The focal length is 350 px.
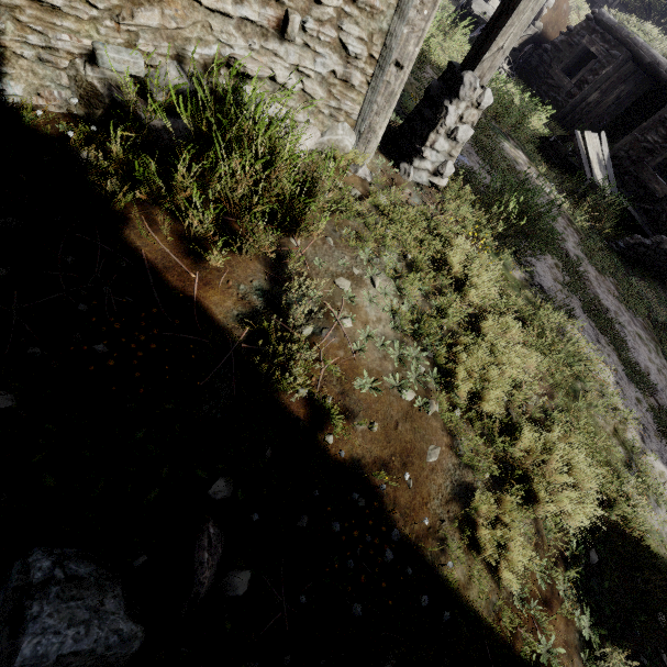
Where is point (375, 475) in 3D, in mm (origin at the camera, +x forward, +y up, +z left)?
(2424, -979, -285)

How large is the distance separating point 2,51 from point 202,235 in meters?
1.75

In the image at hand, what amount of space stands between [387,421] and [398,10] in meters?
3.69

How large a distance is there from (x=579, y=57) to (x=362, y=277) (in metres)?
15.4

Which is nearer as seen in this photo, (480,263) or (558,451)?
(558,451)

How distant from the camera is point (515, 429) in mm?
3433

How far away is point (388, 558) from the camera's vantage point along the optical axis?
81.3 inches

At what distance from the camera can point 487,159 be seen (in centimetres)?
660

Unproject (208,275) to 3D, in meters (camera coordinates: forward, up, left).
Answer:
(2.64, 0.44, 0.95)

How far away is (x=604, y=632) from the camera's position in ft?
8.87

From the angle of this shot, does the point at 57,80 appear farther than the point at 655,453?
No

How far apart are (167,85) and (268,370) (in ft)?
7.98

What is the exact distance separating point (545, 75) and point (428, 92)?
12667mm

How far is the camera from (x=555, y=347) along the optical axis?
4226 millimetres

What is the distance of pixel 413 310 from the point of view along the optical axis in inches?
136

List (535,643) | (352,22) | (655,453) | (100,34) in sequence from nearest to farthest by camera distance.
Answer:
1. (535,643)
2. (100,34)
3. (352,22)
4. (655,453)

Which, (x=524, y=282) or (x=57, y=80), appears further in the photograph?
(x=524, y=282)

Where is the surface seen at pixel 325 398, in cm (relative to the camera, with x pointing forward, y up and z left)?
(255, -47, 6)

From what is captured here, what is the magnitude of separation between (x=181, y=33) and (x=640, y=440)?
246 inches

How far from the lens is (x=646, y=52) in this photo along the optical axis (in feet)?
34.7

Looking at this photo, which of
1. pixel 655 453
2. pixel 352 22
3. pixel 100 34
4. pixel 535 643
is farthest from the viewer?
pixel 655 453

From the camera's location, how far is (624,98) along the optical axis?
1142 centimetres

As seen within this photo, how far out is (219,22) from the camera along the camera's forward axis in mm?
2765
